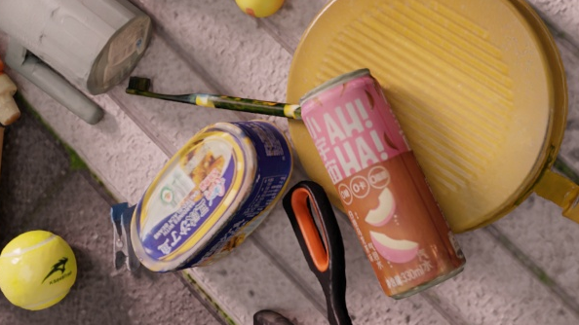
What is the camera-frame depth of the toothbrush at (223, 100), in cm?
69.3
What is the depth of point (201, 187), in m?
0.658
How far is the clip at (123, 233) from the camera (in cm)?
74.2
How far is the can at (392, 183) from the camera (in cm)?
59.7
